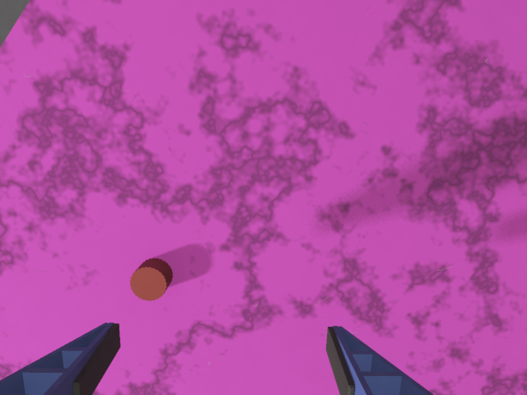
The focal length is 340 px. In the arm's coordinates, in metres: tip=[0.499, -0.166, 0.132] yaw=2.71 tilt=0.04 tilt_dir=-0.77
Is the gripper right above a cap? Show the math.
Cap: pixel (151, 279)
Where the gripper would land: (234, 284)
Offset right in the picture ~ -0.041 m
Offset up in the picture ~ 0.007 m
Picture right, in the arm's axes = (cos(yaw), sin(yaw)) = (cos(2.71), sin(2.71)) = (-0.908, 0.418)
Picture up, in the arm's axes = (-sin(yaw), cos(yaw)) = (-0.418, -0.908)
Move = offset right * picture right + offset up * picture up = -0.041 * (-0.908, 0.418) + 0.007 * (-0.418, -0.908) = (0.034, -0.023) m
Goal = tip + move = (0.499, -0.166) + (0.034, -0.023) = (0.533, -0.189) m
Length of the move = sqrt(0.034**2 + (-0.023)**2) = 0.041 m
Lined up (within 0.02 m)? 0.041 >= 0.02, so no
